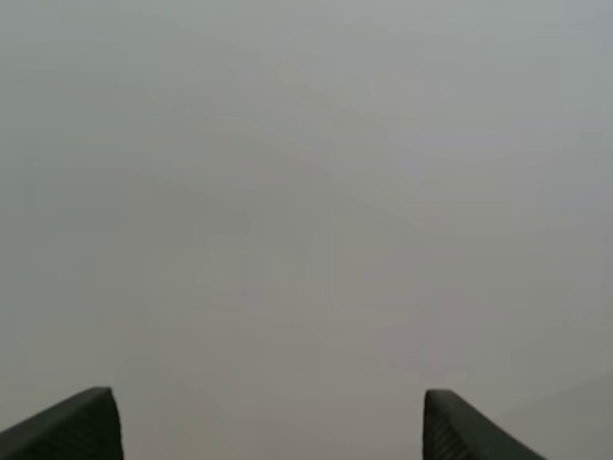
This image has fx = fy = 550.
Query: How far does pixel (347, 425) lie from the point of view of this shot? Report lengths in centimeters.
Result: 42.0
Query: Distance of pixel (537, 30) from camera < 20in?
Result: yes
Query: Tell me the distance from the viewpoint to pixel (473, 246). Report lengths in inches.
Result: 13.5
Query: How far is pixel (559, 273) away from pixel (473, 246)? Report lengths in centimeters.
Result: 5.7
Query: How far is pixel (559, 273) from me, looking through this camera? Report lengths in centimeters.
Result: 33.8
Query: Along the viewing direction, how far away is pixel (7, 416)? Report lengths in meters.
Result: 0.489
